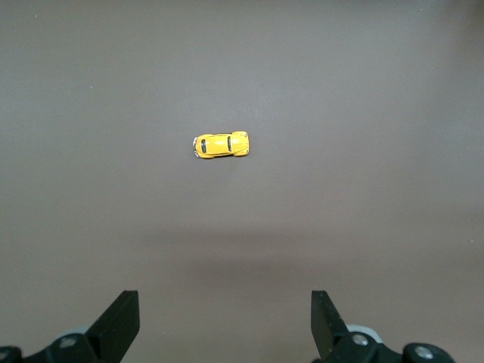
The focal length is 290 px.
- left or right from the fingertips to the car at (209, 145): Left
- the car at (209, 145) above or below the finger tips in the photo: Above
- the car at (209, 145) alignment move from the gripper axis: 0.059 m to the left, 0.102 m up
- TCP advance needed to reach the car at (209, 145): 0.420 m
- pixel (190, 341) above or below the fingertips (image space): Below
